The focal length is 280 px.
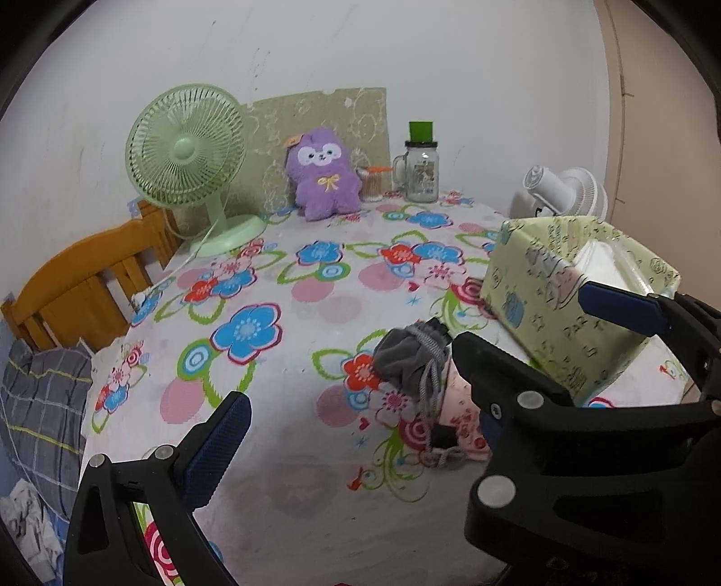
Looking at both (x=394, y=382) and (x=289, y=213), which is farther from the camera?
(x=289, y=213)

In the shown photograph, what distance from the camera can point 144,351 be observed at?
267 millimetres

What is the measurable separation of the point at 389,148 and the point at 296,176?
0.860ft

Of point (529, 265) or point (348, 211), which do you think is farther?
point (348, 211)

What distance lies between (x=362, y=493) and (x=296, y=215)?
1.845ft

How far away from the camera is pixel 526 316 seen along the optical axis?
217 mm

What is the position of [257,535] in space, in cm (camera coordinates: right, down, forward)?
(-6.9, 14.3, 12.8)

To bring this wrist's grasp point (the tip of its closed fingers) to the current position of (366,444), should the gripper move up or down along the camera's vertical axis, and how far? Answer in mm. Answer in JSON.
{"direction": "down", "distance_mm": 57}

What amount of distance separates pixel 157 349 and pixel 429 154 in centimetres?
59.7

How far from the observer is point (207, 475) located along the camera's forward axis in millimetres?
70

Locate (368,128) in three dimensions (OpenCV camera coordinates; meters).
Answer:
(0.010, -0.453, 0.564)

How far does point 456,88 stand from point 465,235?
49.1 centimetres

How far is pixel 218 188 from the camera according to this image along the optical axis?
39.1 centimetres

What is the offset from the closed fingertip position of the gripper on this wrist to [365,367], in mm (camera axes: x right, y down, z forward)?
(2, 11, 106)

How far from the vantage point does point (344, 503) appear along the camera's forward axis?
149mm

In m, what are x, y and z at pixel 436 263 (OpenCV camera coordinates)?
(0.098, -0.070, 0.362)

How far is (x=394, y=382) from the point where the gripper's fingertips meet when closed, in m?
0.09

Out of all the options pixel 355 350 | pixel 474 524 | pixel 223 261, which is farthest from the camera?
pixel 223 261

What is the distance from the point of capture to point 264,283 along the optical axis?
14.25 inches

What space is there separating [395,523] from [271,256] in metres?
0.40

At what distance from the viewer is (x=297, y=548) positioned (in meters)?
0.12

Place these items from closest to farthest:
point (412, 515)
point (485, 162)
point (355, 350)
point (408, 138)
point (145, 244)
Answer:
point (412, 515)
point (355, 350)
point (145, 244)
point (408, 138)
point (485, 162)

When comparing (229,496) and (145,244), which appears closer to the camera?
(229,496)

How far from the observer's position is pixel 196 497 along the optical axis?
2.44 inches

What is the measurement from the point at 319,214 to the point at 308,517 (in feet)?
1.66

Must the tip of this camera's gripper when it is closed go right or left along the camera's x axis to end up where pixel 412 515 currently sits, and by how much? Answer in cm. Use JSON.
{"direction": "right", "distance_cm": 3.1}

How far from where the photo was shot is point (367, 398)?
0.21 metres
